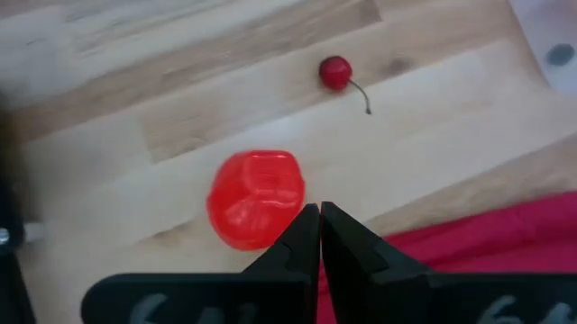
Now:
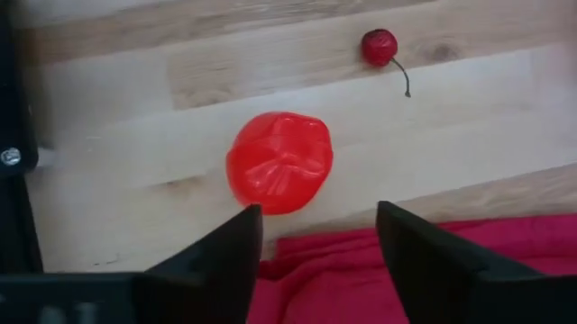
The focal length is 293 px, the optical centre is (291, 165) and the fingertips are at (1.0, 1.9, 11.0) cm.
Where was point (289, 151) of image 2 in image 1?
[261, 186]
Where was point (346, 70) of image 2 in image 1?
[310, 98]
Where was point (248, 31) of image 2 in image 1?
[212, 79]
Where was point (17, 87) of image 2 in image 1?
[0, 170]
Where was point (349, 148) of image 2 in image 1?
[325, 171]
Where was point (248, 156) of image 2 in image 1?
[224, 197]
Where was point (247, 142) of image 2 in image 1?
[222, 184]
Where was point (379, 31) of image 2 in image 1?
[332, 58]
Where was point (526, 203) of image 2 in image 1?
[508, 193]
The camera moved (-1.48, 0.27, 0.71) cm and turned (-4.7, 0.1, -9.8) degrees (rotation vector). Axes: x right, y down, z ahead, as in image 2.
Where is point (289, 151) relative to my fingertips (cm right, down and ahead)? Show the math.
In image 1: (261, 186)
Lens distortion: small
Without the rotation = (261, 186) rotated by (4.7, -0.1, 9.8) degrees = (259, 157)
Shift in x = 259 - 289 = -30 px
Pixels from centre = 259 - 291 = -32 px
Depth = (focal length · move right - pixels from centre · move ahead) / shift = (293 · (-1.48) - (-32) · 0.71) / (-30) = (-433.64 - (-22.72)) / (-30) = -410.92 / (-30) = 13.7 cm
Right of the camera = (x - centre x) · depth / focal length = (289 - 291) · 13.7 / 293 = -0.1 cm
Down from the camera = (y - centre y) · depth / focal length = (151 - 165) · 13.7 / 293 = -0.7 cm
Offset = (right, down, depth) - fingertips = (-0.1, -0.7, 13.7) - (1.0, 1.9, 11.0) = (-1.1, -2.6, 2.7) cm
Is that point where the fingertips would close? no
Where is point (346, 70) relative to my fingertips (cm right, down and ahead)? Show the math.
In image 1: (310, 98)
Lens distortion: small
Without the rotation = (310, 98) rotated by (4.7, -0.1, 9.8) degrees = (323, 77)
Shift in x = 323 - 346 = -23 px
Pixels from centre = 323 - 291 = 32 px
Depth = (focal length · move right - pixels from centre · move ahead) / shift = (293 · (-1.48) - 32 · 0.71) / (-23) = (-433.64 - 22.72) / (-23) = -456.36 / (-23) = 19.8 cm
Right of the camera = (x - centre x) · depth / focal length = (346 - 291) · 19.8 / 293 = 3.7 cm
Down from the camera = (y - centre y) · depth / focal length = (70 - 165) · 19.8 / 293 = -6.4 cm
Offset = (right, down, depth) - fingertips = (3.7, -6.4, 19.8) - (1.0, 1.9, 11.0) = (2.7, -8.3, 8.8) cm
Is that point where the fingertips would close? no
